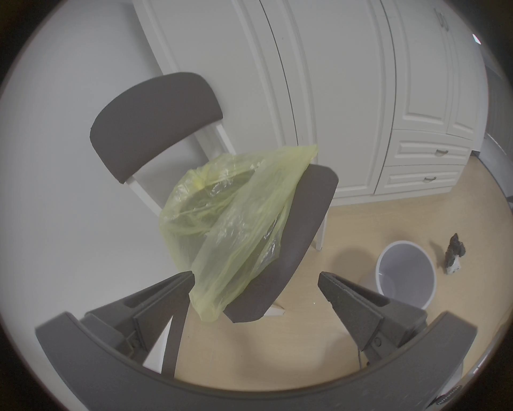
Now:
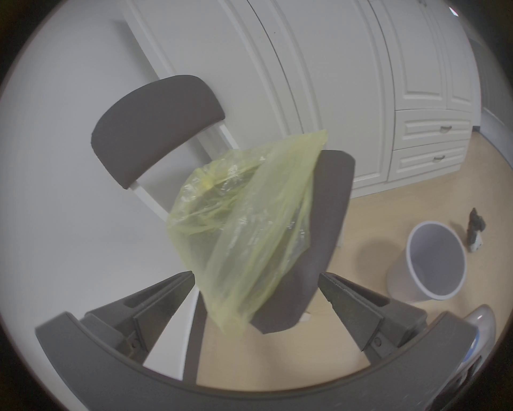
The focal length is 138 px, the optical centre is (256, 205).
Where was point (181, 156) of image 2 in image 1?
[176, 148]
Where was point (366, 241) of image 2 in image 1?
[345, 249]
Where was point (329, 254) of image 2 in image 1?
[295, 265]
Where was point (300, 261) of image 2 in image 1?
[269, 268]
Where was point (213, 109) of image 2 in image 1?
[211, 109]
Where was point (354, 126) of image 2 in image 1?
[347, 140]
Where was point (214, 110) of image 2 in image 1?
[212, 110]
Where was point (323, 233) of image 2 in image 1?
[293, 246]
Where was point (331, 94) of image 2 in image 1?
[330, 106]
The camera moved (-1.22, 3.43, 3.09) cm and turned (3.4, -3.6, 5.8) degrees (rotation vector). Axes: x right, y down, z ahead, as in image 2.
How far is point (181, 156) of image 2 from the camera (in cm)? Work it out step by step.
Same point in image 1: (176, 148)
Lens distortion: too large to triangulate
Depth ≈ 64.9 cm
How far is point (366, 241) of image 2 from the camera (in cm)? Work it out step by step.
Same point in image 1: (345, 249)
Lens distortion: too large to triangulate
Depth ≈ 49.9 cm
